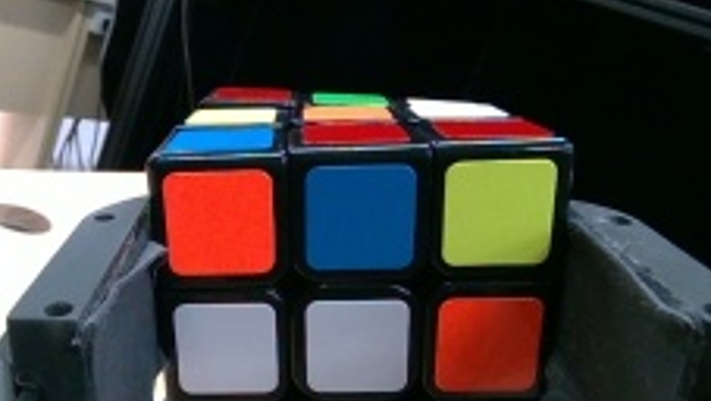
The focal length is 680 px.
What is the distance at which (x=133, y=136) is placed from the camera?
1598 millimetres

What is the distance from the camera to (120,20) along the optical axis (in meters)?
1.614

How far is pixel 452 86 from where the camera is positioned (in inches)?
54.31

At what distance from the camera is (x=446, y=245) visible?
98 millimetres

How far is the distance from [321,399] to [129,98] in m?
1.587

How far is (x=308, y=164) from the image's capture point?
9.4 centimetres

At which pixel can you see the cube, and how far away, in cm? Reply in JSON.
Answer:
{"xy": [358, 317], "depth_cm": 10.0}

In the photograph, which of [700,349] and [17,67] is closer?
[700,349]

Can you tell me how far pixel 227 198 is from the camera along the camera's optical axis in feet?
0.309

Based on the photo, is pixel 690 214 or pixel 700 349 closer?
pixel 700 349

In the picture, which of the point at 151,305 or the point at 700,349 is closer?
the point at 700,349

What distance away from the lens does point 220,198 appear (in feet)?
0.308

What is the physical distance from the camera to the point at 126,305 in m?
0.082

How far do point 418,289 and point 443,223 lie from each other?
0.034 feet

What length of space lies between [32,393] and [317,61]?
148.0cm

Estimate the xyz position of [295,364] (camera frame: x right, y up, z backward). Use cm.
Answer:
(-0.9, -2.5, -10.3)

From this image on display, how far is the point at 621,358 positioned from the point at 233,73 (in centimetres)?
159.5

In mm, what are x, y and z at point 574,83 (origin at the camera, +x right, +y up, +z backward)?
(387, 208, -1274)
